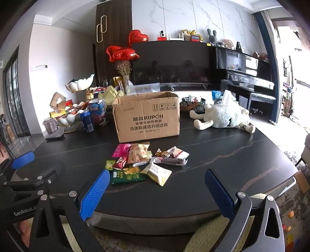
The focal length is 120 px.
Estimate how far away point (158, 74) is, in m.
1.676
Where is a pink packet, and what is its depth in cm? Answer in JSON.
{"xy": [120, 150], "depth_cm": 36.3}
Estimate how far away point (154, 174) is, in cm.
28.2
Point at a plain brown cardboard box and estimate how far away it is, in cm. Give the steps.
Pixel: (148, 118)
Opposite edges: (114, 121), (179, 111)
Apparent span = √((179 - 114)² + (121 - 111)²) = 66 px
Physical span ≈ 23.2 cm
Distance = focal length × physical span / apparent span = 120 × 23.2 / 66 = 42.2 cm
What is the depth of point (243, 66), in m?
1.377
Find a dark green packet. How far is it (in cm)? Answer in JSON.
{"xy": [128, 177], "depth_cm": 28.5}
